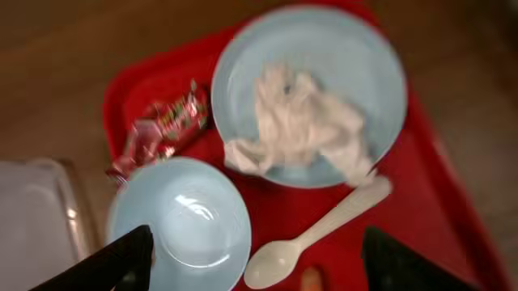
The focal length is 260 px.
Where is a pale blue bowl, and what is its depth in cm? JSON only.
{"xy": [179, 222], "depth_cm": 24.8}
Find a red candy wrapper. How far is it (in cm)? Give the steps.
Position in the image: (162, 128)
Opposite edges: (108, 174), (206, 93)
Apparent span = √((206 − 108)² + (174 − 93)²) = 127 px
True span ≈ 12.5 cm
Depth = focal length × true span ÷ apparent span = 260 × 12.5 ÷ 127 = 25.6 cm
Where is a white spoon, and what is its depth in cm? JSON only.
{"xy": [315, 234], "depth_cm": 23.5}
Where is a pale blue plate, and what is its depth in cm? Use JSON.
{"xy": [340, 56], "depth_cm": 27.2}
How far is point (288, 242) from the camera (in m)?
0.23
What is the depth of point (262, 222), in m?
0.25
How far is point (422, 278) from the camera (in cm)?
6.2
